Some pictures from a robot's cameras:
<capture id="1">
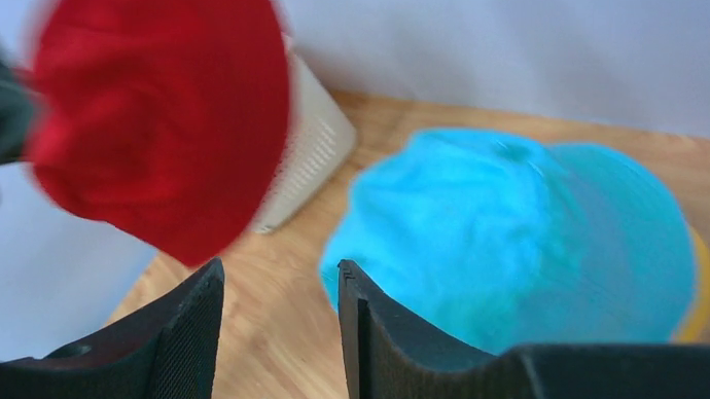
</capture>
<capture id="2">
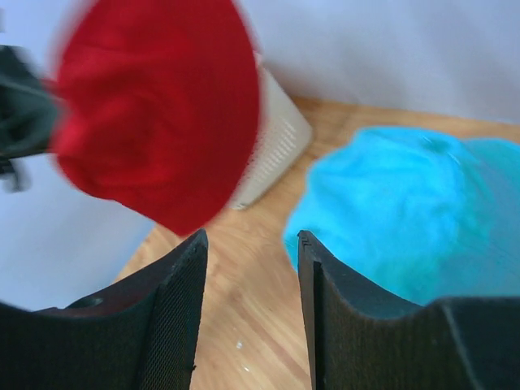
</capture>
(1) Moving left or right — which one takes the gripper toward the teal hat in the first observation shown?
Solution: Right
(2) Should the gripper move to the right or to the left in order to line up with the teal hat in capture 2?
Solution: Right
